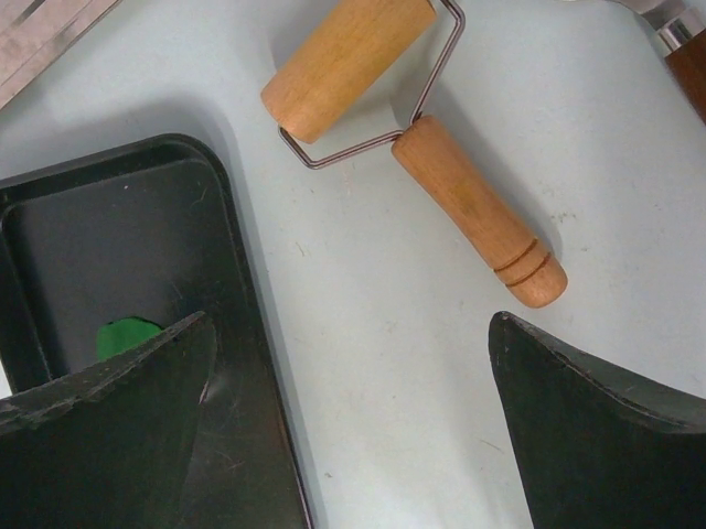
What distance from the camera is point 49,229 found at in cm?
36.4

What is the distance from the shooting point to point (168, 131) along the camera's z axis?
31.5 cm

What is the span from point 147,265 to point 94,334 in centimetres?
8.4

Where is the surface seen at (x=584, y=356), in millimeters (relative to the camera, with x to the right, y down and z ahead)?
(51, 20, 104)

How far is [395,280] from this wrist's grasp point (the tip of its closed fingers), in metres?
0.145

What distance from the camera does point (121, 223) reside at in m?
0.342

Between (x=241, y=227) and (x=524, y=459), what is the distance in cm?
23.9

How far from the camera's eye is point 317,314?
0.312 m

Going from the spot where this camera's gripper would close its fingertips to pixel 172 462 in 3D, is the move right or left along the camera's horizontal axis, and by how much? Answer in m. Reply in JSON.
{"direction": "left", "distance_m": 0.043}

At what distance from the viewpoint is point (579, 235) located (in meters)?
0.255

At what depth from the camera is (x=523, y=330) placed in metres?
0.121

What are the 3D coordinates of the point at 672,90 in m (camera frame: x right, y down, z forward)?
(0.155, -0.084, 0.228)

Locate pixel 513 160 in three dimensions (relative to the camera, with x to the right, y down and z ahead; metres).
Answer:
(0.087, -0.056, 0.256)

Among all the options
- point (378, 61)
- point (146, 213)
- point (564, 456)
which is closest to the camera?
point (564, 456)

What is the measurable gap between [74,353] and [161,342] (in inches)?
12.89

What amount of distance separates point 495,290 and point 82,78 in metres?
0.310

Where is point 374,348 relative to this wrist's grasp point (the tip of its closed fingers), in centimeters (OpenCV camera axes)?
(1.5, 3.6, 15.6)

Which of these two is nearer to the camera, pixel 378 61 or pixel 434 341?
pixel 378 61

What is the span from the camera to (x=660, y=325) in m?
0.253

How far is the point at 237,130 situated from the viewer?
30.0 cm

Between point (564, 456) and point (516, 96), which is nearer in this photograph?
point (564, 456)

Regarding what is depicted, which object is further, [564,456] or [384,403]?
[384,403]

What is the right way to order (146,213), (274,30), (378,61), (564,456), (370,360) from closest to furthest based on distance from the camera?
(564,456) < (378,61) < (274,30) < (370,360) < (146,213)

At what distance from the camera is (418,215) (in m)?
0.278

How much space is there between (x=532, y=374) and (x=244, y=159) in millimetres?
240

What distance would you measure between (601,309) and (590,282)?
0.016 metres

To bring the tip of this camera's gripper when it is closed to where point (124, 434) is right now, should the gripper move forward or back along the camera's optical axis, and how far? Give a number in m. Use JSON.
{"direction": "back", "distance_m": 0.057}
